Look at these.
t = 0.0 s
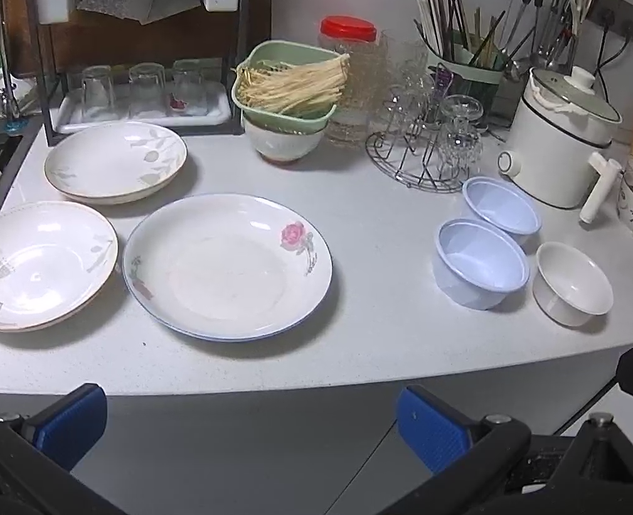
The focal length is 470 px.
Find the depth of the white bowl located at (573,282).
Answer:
557 mm
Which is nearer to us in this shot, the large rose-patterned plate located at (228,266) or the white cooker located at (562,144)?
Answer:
the large rose-patterned plate
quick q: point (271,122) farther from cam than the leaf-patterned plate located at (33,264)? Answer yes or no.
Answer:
yes
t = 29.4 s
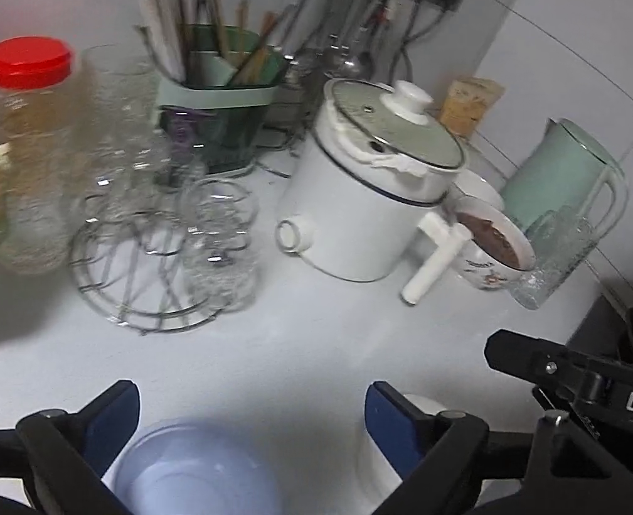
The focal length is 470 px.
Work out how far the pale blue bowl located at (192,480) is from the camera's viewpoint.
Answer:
319 mm
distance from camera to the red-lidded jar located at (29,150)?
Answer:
301 mm
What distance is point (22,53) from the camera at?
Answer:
351 mm
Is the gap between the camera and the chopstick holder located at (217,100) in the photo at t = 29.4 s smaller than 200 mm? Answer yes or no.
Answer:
no
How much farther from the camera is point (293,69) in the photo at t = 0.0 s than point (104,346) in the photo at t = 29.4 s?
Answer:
217 mm
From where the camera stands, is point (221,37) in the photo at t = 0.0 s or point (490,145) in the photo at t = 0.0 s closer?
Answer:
point (221,37) in the photo at t = 0.0 s
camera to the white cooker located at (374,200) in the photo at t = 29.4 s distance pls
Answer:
471 mm
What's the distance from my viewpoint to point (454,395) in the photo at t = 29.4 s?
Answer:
495 mm
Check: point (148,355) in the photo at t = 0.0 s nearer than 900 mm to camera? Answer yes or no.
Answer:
yes
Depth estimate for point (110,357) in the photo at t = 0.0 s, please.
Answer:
379 mm
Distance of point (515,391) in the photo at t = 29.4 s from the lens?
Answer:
543 mm
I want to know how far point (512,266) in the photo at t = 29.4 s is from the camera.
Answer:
600 mm
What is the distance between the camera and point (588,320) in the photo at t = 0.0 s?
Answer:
529 mm
